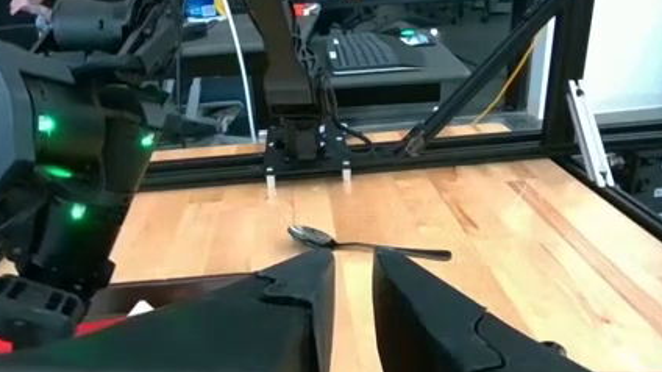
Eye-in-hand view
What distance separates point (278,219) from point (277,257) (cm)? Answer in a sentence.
From point (278,219) to point (277,257) it is 8.6 cm.

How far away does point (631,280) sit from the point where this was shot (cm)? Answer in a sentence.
Point (631,280) has a depth from the camera of 47.9 cm.

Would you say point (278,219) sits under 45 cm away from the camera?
no

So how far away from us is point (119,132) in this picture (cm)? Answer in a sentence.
From where the picture was taken, point (119,132) is about 28.2 cm away.

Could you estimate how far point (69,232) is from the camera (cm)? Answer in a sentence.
From the viewpoint of this photo, point (69,232) is 28.2 cm away.

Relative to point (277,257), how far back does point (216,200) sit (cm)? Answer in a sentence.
The range offset of point (216,200) beyond point (277,257) is 13.4 cm.

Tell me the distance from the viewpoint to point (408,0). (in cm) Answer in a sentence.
The depth of point (408,0) is 326.5 cm.

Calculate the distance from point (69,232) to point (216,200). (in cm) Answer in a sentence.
The straight-line distance between point (69,232) and point (216,200) is 40.1 cm.

